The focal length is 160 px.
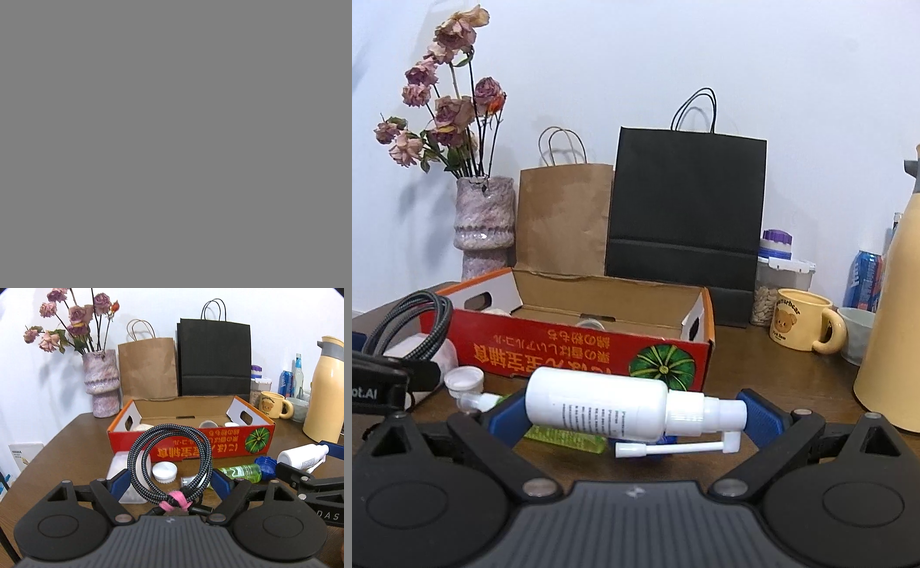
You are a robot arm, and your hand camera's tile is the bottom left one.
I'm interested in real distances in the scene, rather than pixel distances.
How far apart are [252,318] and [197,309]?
253mm

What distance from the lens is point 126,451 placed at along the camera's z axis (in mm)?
296

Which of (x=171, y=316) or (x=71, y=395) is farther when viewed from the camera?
(x=71, y=395)

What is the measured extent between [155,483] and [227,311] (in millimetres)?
685

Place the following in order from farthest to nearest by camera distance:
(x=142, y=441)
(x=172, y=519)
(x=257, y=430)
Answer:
(x=257, y=430)
(x=142, y=441)
(x=172, y=519)

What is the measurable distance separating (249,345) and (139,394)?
1.460ft

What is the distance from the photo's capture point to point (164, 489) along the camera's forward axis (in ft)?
0.809

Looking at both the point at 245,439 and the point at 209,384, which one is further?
the point at 209,384

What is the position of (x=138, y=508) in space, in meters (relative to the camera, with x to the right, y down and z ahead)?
(-0.047, 0.112, 0.212)

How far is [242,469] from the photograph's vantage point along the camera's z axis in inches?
9.02

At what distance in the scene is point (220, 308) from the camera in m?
0.495

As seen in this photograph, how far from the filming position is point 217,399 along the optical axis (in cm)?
49.0

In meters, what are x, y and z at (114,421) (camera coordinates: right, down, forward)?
(-0.117, -0.021, 0.318)

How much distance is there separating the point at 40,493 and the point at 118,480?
247 millimetres

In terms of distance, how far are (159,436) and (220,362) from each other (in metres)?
0.442

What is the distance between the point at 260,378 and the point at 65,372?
827mm

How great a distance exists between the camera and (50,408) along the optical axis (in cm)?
64.3

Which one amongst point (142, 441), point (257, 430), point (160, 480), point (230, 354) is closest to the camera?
point (142, 441)

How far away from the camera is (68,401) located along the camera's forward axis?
636 mm

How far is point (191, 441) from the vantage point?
289 millimetres

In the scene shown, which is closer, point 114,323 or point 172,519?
point 172,519

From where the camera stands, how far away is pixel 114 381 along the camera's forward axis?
1.736 feet

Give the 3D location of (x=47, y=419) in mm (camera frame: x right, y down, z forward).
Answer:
(-654, -64, 667)
